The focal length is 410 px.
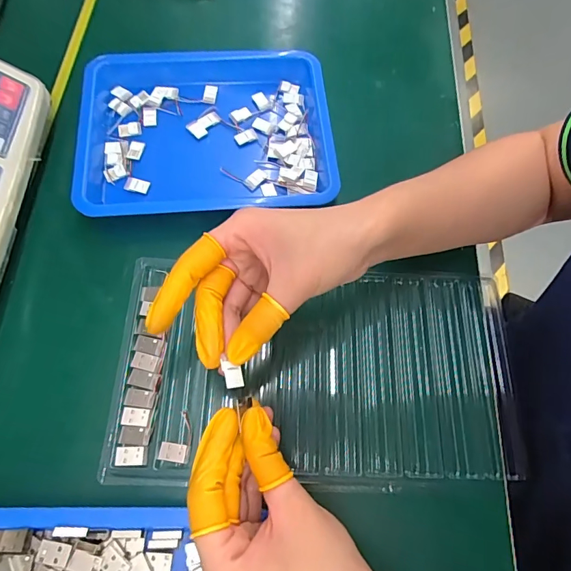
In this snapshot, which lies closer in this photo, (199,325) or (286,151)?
(199,325)

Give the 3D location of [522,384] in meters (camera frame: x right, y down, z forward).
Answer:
(0.170, 0.071, 0.295)

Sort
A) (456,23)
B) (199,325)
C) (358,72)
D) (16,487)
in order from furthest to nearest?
(456,23) > (358,72) > (16,487) > (199,325)

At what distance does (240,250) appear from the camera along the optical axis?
9.60 inches

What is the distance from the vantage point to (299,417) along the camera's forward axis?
11.73 inches

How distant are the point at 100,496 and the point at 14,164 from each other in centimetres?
25.9

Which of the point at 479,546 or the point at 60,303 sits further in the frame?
the point at 60,303

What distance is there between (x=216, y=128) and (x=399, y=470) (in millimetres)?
324

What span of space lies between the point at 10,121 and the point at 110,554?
328mm

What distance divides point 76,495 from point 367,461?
197 mm

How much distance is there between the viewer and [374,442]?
29.5 cm

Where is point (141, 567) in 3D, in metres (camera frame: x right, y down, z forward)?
(-0.088, 0.172, 0.251)

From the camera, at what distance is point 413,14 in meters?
0.46

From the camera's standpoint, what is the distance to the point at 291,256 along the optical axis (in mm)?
235

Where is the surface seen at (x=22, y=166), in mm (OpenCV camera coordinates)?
(-210, -95, 330)

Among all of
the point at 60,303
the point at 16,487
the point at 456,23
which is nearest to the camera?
the point at 16,487

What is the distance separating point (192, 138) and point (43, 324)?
0.20 m

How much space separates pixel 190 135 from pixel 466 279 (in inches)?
10.78

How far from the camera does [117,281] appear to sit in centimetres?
33.2

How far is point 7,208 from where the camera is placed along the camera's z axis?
314mm

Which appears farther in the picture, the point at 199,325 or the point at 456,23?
the point at 456,23

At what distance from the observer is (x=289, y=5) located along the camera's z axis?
18.32 inches

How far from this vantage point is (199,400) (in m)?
0.30
